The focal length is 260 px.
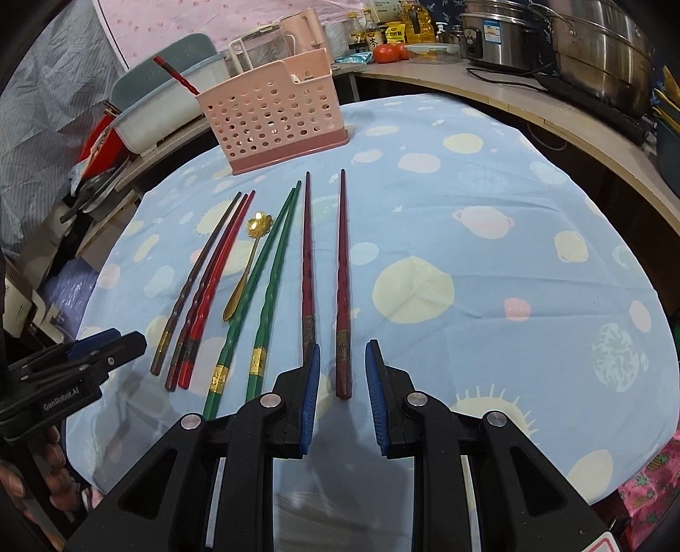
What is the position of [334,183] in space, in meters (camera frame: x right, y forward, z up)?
(-0.008, 0.271, 0.111)

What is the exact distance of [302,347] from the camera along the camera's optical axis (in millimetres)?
162

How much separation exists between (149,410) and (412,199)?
0.294 meters

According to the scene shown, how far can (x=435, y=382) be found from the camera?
130 millimetres

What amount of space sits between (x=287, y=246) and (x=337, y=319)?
3.61 inches

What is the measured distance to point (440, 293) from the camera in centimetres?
16.2

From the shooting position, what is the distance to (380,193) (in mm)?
240

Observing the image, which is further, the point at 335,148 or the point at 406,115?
the point at 406,115

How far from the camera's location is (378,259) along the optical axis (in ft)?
0.626

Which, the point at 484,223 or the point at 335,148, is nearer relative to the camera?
the point at 484,223

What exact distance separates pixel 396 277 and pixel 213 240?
20.1 cm

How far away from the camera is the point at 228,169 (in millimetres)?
389

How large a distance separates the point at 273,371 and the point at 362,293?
7.8 centimetres

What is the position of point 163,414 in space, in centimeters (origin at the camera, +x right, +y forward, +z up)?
(-13.7, 15.0, -9.9)

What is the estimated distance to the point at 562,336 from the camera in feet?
0.398

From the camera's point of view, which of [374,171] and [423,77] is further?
[423,77]

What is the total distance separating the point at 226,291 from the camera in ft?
0.688

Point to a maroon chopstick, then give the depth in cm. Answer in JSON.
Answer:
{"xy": [342, 276], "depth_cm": 18.6}
